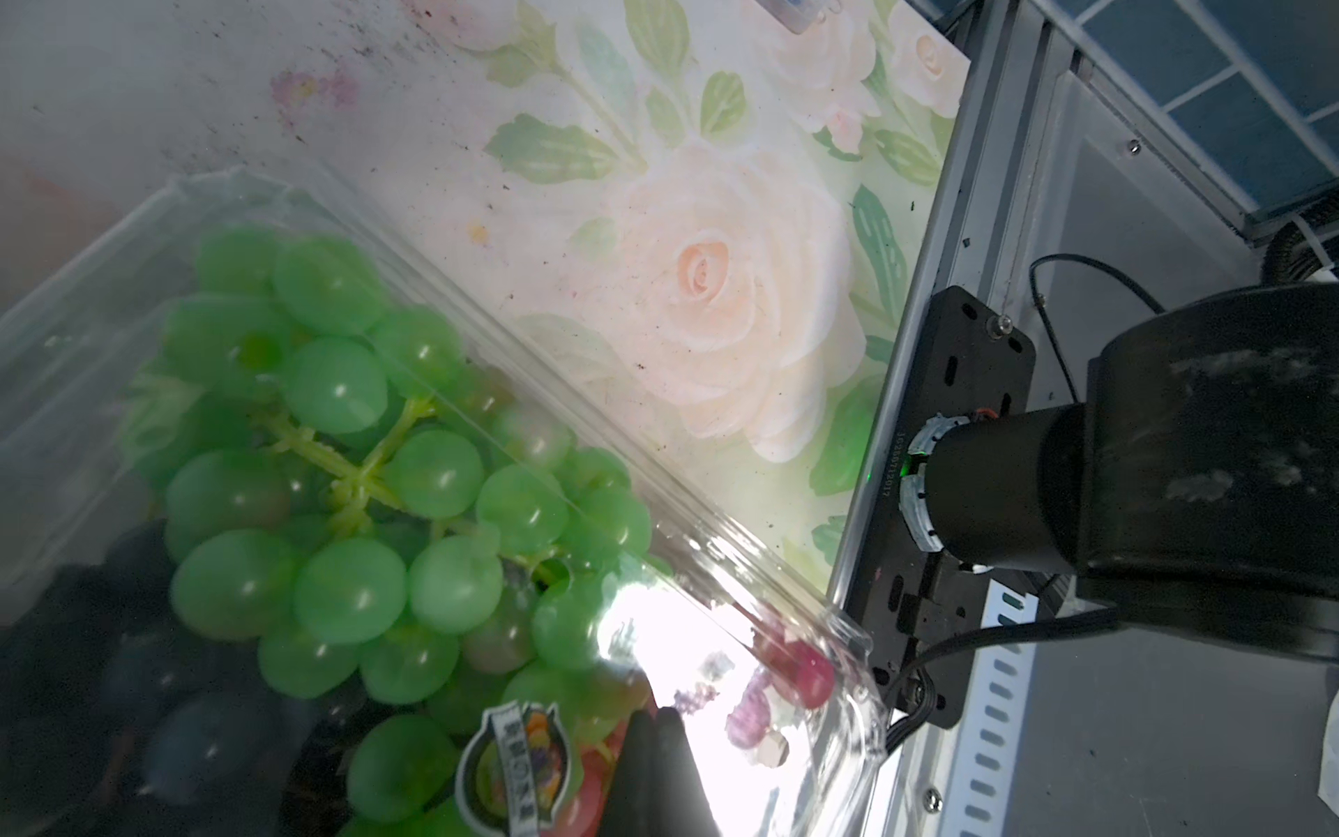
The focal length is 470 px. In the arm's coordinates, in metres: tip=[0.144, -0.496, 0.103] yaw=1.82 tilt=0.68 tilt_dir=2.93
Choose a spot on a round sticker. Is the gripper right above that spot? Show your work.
Round sticker: at (517, 762)
Where the gripper would land: (578, 622)
Error right in the picture ≈ -0.026 m
Error up in the picture ≈ -0.007 m
Picture right, in the arm's axes = (cos(yaw), sin(yaw)) = (cos(1.82), sin(1.82)) = (-0.247, 0.969)
Picture up, in the arm's axes = (-sin(yaw), cos(yaw)) = (-0.969, -0.247)
Move = error right × picture right + error up × picture up = -0.026 × (-0.247, 0.969) + (-0.007) × (-0.969, -0.247) = (0.013, -0.023) m
New position = tip + move = (0.144, -0.496) + (0.013, -0.023) = (0.157, -0.519) m
Distance to move = √(0.013² + (-0.023)²) = 0.026 m
Lined up (within 0.02 m)? 0.026 ≥ 0.02, so no
